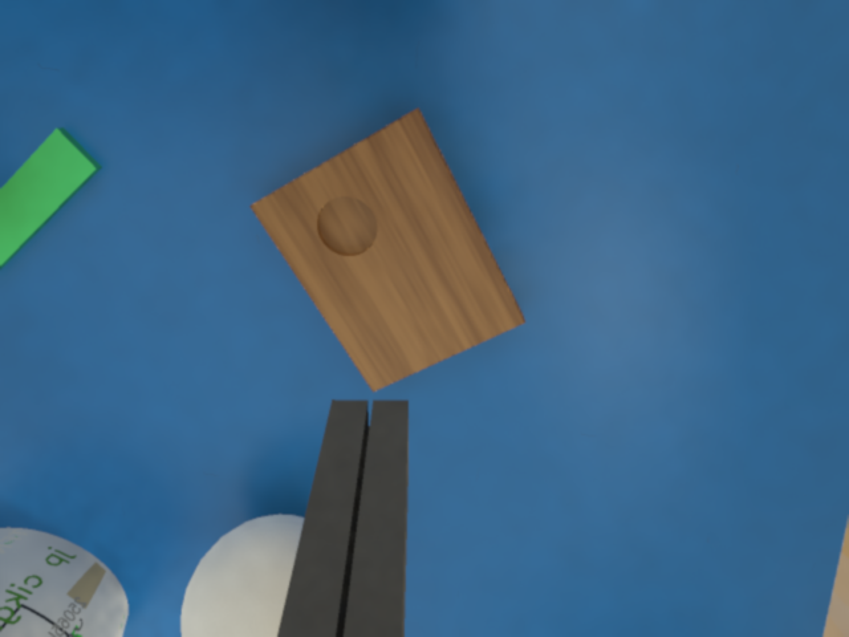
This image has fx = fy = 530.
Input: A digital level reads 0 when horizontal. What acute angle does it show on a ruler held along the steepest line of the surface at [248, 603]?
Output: 50°.
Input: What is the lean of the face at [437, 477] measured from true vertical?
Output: 90°.
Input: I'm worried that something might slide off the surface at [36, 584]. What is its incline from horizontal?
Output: 82°.
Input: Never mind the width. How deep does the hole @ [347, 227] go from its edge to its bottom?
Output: 0.3cm.
